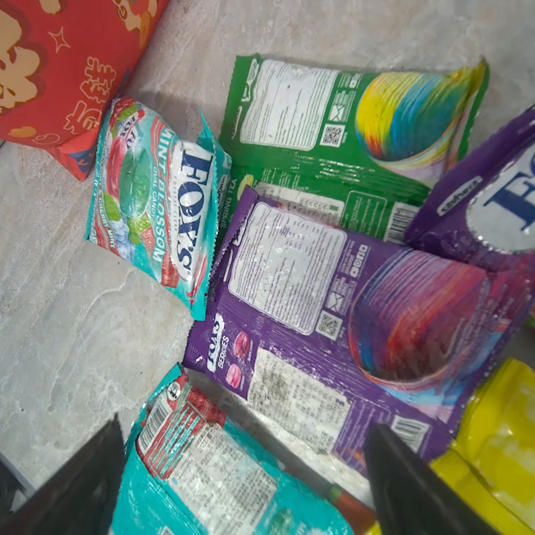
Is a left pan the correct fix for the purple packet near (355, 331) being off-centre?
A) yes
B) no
B

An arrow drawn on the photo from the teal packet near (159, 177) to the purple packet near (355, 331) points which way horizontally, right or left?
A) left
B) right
B

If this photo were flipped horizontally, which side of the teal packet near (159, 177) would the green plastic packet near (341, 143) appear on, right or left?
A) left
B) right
A

